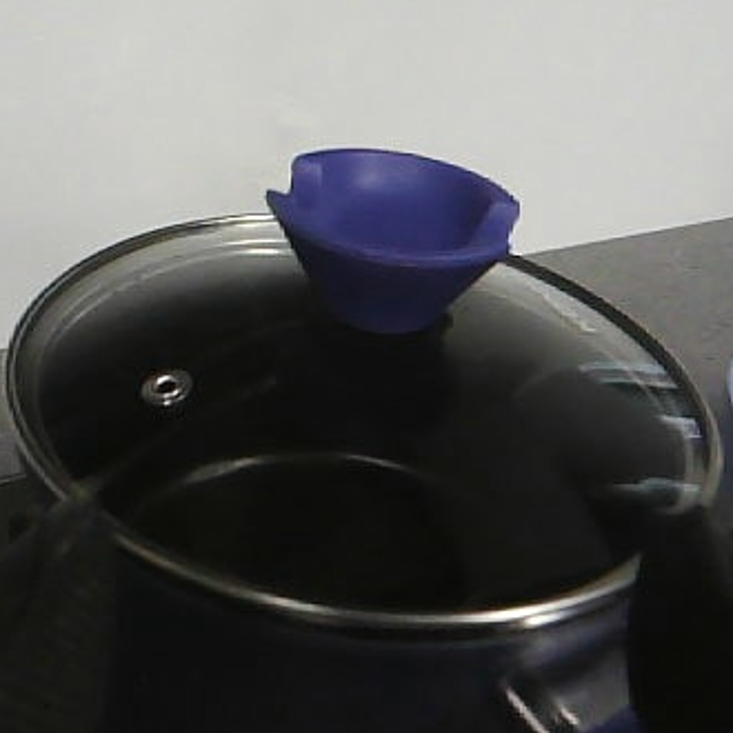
[request] How far is the pot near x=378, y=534 beyond where the jaws currently end, along the gripper axis? Use a full sentence.
[reply] In the gripper's forward direction, the gap from the tips to the pot measures 8.3 centimetres.
